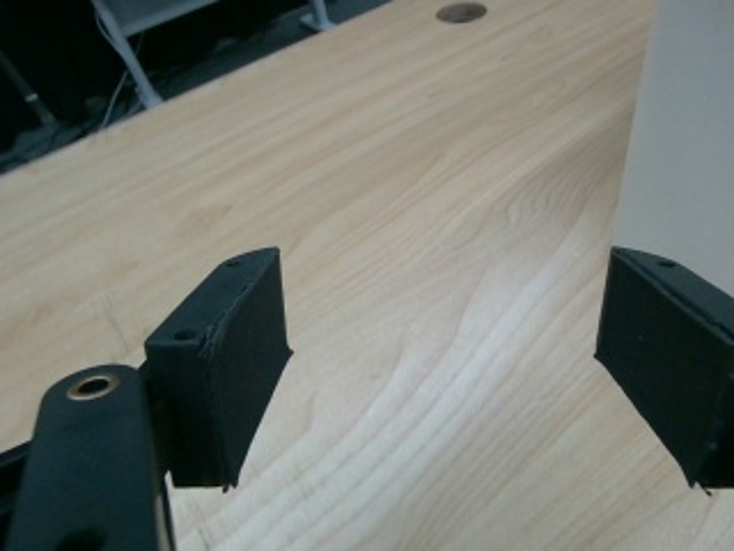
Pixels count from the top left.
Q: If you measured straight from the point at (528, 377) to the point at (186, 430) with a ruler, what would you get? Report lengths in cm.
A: 17.1
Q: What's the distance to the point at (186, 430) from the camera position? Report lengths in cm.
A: 7.7
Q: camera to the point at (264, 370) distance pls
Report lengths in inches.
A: 3.8
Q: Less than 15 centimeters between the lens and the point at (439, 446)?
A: No
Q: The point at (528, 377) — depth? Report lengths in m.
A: 0.215
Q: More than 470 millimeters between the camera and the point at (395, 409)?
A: No
